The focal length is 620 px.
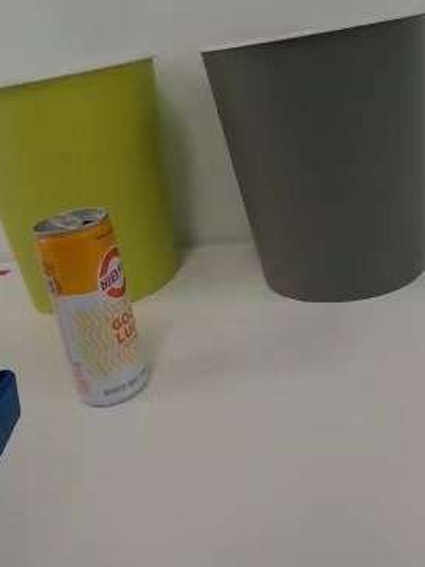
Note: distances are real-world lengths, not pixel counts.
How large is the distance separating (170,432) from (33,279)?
276 millimetres

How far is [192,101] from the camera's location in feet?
2.23

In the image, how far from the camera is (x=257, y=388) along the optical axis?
17.38 inches

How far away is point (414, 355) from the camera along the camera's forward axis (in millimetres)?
439

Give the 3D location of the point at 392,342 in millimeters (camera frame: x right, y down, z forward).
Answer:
(134, 43, 460)

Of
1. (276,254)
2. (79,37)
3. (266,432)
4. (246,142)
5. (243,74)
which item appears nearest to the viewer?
(266,432)

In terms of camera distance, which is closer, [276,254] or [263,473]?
[263,473]

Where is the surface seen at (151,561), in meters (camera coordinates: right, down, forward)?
(-0.029, 0.134, 0.321)

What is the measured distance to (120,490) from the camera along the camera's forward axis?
14.70 inches

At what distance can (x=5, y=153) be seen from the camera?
0.55 meters

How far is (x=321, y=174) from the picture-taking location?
48.4cm

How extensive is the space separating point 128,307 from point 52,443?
10.1cm

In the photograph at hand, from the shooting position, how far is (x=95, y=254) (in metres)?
0.42

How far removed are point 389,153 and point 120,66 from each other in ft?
0.81

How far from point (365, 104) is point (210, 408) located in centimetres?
25.1

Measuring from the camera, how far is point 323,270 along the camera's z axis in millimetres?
527

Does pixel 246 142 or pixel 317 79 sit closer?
pixel 317 79

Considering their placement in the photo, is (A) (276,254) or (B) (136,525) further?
(A) (276,254)

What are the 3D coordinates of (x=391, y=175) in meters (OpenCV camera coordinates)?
(0.146, -0.088, 0.490)

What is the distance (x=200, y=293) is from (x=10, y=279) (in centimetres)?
26.8

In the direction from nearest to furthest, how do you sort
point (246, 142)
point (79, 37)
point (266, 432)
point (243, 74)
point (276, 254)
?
point (266, 432) < point (243, 74) < point (246, 142) < point (276, 254) < point (79, 37)

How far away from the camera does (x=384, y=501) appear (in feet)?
1.06

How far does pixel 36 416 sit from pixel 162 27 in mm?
419
